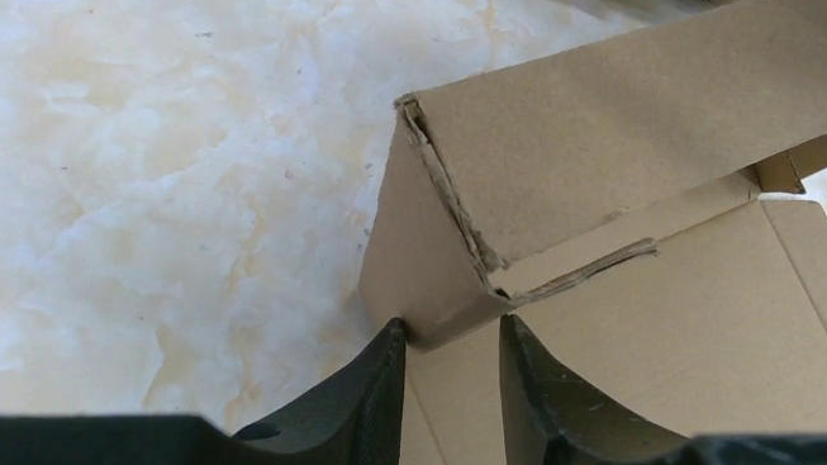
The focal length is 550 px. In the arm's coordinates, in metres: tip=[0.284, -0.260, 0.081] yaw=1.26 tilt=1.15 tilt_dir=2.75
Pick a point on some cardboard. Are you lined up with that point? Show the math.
Cardboard: pixel (560, 148)
Going straight down, the gripper lands at: (456, 328)
Error right in the image ≈ 0.004 m
Error up in the image ≈ 0.019 m
Image right, in the arm's axes = (cos(yaw), sin(yaw)) = (cos(1.26), sin(1.26)) = (0.306, 0.952)
Image up, in the arm's axes = (-sin(yaw), cos(yaw)) = (-0.952, 0.306)
Move = error right × image right + error up × image up = 0.004 × (0.306, 0.952) + 0.019 × (-0.952, 0.306) = (-0.017, 0.010) m
Goal = tip + move = (0.284, -0.260) + (-0.017, 0.010) = (0.267, -0.250) m
Distance to move = √((-0.017)² + 0.010²) = 0.01972 m
Lined up (within 0.02 m)? 0.01972 < 0.02, so yes
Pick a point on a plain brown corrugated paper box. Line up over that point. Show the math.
Plain brown corrugated paper box: pixel (594, 156)
Going straight down, the gripper lands at: (456, 328)
Error right in the image ≈ 0.010 m
Error up in the image ≈ 0.019 m
Image right, in the arm's axes = (cos(yaw), sin(yaw)) = (cos(1.26), sin(1.26)) = (0.306, 0.952)
Image up, in the arm's axes = (-sin(yaw), cos(yaw)) = (-0.952, 0.306)
Move = error right × image right + error up × image up = 0.010 × (0.306, 0.952) + 0.019 × (-0.952, 0.306) = (-0.015, 0.015) m
Goal = tip + move = (0.284, -0.260) + (-0.015, 0.015) = (0.269, -0.245) m
Distance to move = √((-0.015)² + 0.015²) = 0.021 m
Lined up before the move (within 0.02 m)? 0.021 ≥ 0.02, so no
